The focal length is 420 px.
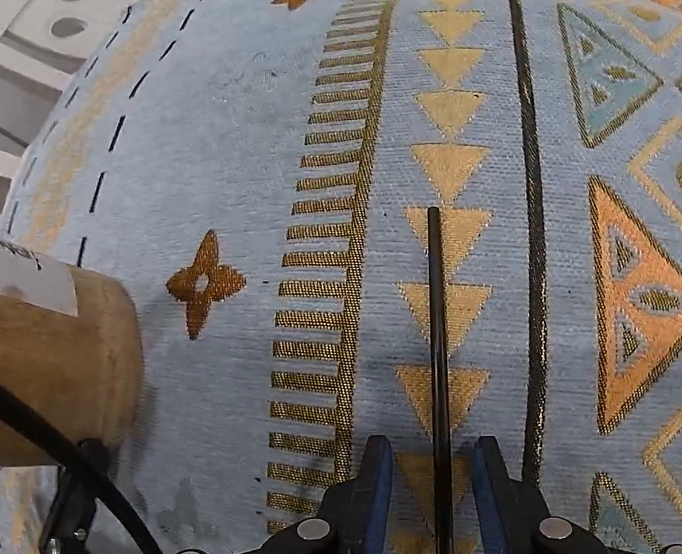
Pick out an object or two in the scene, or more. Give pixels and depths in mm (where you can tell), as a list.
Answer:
- black chopstick [435, 304]: 127 mm
- holder [2, 351]
- light blue cloth [231, 137]: 186 mm

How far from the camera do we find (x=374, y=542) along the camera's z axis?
0.07m

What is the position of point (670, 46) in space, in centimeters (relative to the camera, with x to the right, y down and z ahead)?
(14.1, -11.8, 12.5)

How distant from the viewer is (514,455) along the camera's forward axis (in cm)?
10.7

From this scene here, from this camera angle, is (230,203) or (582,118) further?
(230,203)

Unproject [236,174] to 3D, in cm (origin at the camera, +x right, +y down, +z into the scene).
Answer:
(-4.7, -4.6, 17.6)

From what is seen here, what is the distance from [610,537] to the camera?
88 mm

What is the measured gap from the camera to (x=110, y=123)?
24.3 centimetres

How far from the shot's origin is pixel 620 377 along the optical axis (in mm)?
102

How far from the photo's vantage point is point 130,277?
0.18 meters

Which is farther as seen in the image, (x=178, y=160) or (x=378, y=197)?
(x=178, y=160)

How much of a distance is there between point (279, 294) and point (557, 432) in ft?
0.34

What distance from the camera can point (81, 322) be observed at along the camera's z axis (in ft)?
0.47

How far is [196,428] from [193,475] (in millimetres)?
19

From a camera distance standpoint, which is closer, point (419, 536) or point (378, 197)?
point (419, 536)

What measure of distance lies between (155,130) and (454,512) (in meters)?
0.24

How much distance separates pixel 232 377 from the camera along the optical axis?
14.7 centimetres

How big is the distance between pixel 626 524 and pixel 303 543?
0.10m
